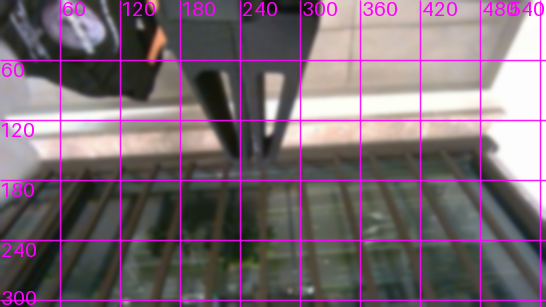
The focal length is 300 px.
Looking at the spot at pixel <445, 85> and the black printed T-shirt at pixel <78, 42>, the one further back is the spot at pixel <445, 85>.
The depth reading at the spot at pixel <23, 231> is 90.3 cm.
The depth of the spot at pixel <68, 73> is 78.8 cm.
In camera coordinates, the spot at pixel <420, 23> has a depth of 106.6 cm.
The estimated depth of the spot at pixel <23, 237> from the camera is 89.7 cm.
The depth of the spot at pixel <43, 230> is 86.4 cm.
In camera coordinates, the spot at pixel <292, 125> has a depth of 101.5 cm.
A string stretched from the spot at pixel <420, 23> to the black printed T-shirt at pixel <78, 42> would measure 110.0 cm.
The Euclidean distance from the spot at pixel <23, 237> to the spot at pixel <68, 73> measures 51.1 cm.
